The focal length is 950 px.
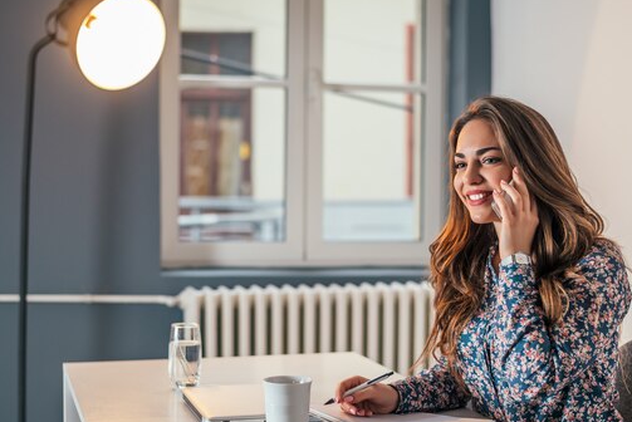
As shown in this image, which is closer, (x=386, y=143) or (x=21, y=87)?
(x=21, y=87)

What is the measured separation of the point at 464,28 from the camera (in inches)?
136

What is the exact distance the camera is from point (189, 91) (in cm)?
349

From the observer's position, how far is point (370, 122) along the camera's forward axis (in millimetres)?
3653

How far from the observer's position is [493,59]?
344 centimetres

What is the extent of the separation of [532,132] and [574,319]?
39cm

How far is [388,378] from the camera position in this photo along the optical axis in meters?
1.88

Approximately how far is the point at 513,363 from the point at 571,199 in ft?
1.18

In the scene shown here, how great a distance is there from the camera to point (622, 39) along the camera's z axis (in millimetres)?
2608

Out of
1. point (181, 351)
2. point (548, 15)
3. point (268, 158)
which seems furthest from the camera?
point (268, 158)

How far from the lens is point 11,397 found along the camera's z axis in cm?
313

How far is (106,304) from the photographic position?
3198 mm

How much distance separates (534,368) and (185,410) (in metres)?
0.61

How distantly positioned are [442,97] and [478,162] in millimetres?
1796

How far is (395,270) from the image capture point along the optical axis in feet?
11.4

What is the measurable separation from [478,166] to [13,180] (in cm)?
183

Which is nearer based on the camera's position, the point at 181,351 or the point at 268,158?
the point at 181,351

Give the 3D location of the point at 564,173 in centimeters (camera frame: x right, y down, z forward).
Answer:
(48, -7, 181)

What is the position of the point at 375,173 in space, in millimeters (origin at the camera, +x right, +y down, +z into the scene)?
(232, -145, 3730)

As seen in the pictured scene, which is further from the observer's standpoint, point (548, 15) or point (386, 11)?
point (386, 11)

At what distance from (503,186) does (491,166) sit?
7 cm

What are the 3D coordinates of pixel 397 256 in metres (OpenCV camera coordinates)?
(0.31, 0.17, 3.59)

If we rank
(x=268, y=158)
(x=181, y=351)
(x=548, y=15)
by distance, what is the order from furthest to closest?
(x=268, y=158) > (x=548, y=15) > (x=181, y=351)
